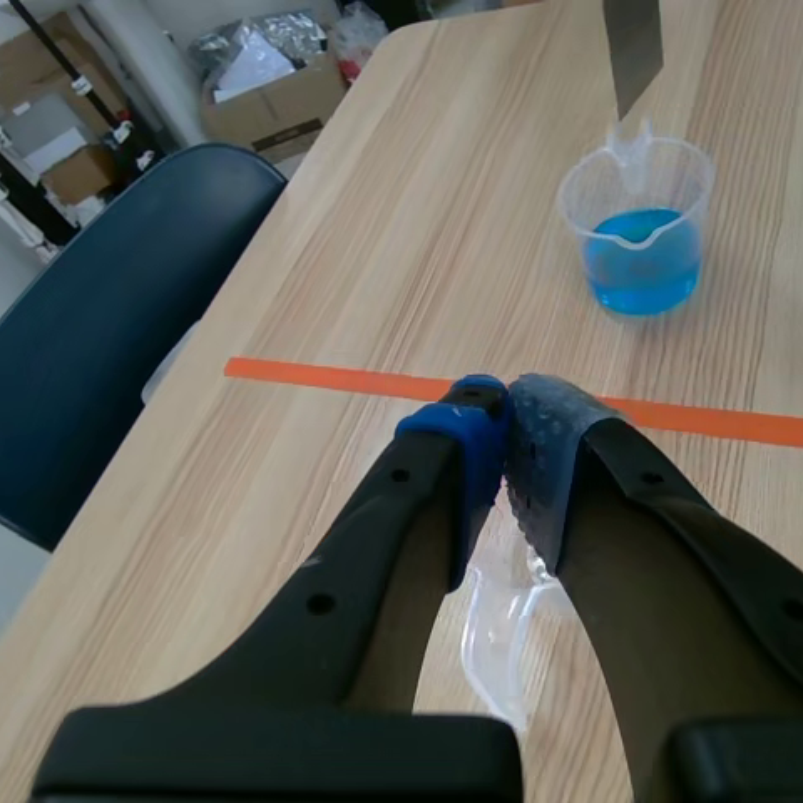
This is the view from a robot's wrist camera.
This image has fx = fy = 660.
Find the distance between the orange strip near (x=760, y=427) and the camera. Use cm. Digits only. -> 38.5
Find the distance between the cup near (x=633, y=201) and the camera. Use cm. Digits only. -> 46.2
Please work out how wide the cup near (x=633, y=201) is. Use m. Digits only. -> 0.080
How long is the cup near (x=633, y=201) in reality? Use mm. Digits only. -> 114
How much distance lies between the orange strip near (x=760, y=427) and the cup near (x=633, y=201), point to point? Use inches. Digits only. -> 7.2
